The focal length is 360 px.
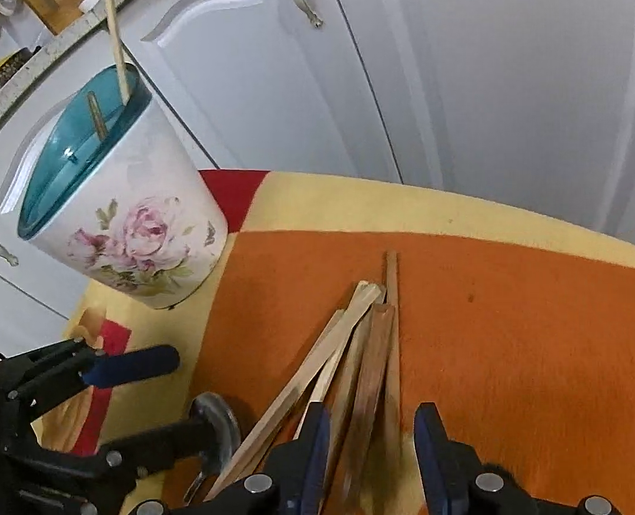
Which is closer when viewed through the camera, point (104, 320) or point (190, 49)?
point (104, 320)

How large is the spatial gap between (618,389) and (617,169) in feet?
1.40

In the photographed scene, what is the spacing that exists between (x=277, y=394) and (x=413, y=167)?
508mm

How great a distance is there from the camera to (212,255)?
23.9 cm

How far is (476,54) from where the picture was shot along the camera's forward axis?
0.36m

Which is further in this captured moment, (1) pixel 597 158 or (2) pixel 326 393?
(1) pixel 597 158

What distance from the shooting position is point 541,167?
1.465 feet

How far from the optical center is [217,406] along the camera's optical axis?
0.520 feet

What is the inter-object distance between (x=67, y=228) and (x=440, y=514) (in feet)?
0.66

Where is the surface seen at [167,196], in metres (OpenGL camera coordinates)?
(-0.086, 0.038, -0.195)

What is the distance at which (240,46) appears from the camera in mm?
497

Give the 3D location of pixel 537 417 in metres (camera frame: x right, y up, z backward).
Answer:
(0.086, -0.061, -0.113)

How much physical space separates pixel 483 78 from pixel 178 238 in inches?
15.61

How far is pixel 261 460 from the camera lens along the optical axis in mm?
151

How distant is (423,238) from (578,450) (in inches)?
5.05

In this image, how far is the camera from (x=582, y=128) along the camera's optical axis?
1.161 feet

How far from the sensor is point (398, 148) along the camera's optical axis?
0.57 meters

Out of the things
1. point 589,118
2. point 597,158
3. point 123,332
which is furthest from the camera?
point 597,158

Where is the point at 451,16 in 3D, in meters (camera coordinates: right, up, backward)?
(0.139, 0.289, -0.333)

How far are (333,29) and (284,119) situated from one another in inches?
8.67

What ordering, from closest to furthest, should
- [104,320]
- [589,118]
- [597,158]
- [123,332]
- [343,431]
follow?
[343,431] < [123,332] < [104,320] < [589,118] < [597,158]

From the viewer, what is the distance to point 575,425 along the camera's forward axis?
0.341 feet

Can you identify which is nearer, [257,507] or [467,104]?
[257,507]
